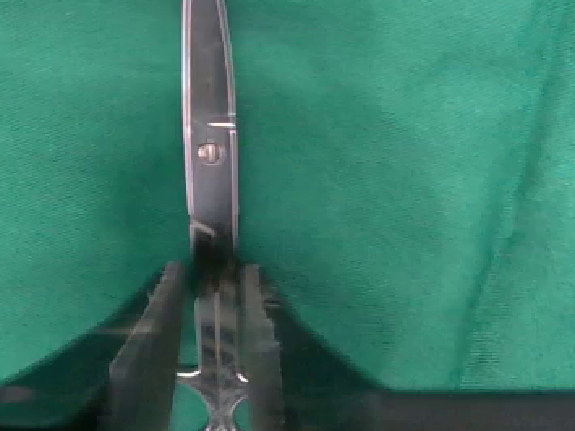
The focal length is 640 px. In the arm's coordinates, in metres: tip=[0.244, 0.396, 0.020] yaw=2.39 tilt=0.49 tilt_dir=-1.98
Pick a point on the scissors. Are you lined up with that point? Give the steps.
Scissors: pixel (216, 379)
Spot straight below the gripper: (213, 282)
Gap right in the image ≈ 0.000 m
Gap up in the image ≈ -0.028 m
Image right, in the arm's axes = (cos(yaw), sin(yaw)) = (cos(2.39), sin(2.39)) = (-0.731, 0.683)
Image up, in the arm's axes = (-sin(yaw), cos(yaw)) = (-0.683, -0.731)
Move = gap right × image right + gap up × image up = 0.000 × (-0.731, 0.683) + (-0.028) × (-0.683, -0.731) = (0.019, 0.020) m
Target = tip + move = (0.244, 0.396) + (0.019, 0.020) = (0.263, 0.416) m
Distance to move = √(0.019² + 0.020²) = 0.028 m
Lined up (within 0.02 m)? 0.028 ≥ 0.02, so no
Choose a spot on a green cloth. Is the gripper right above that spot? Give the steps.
Green cloth: pixel (493, 15)
Spot straight below the gripper: (213, 282)
Gap right in the image ≈ 0.052 m
Gap up in the image ≈ 0.063 m
Image right, in the arm's axes = (cos(yaw), sin(yaw)) = (cos(2.39), sin(2.39)) = (-0.731, 0.683)
Image up, in the arm's axes = (-sin(yaw), cos(yaw)) = (-0.683, -0.731)
Move = gap right × image right + gap up × image up = 0.052 × (-0.731, 0.683) + 0.063 × (-0.683, -0.731) = (-0.081, -0.011) m
Target = tip + move = (0.244, 0.396) + (-0.081, -0.011) = (0.163, 0.385) m
Distance to move = √((-0.081)² + (-0.011)²) = 0.082 m
Lined up (within 0.02 m)? 0.082 ≥ 0.02, so no
